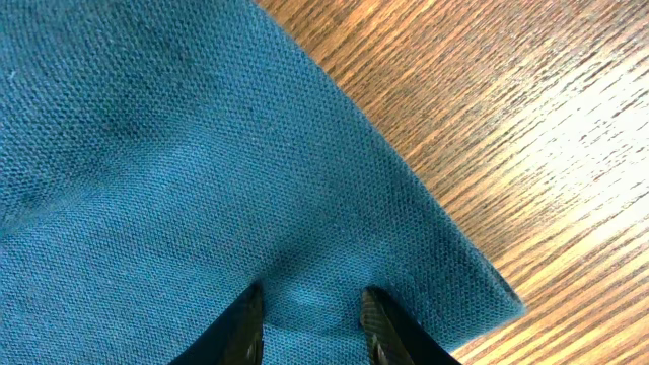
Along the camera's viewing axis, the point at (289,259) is 9 centimetres out.
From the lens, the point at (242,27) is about 8 centimetres away.
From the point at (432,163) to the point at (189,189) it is 6 centimetres.
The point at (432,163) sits 9 centimetres from the camera.
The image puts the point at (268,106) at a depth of 8 centimetres.
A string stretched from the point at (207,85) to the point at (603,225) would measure 11 centimetres.
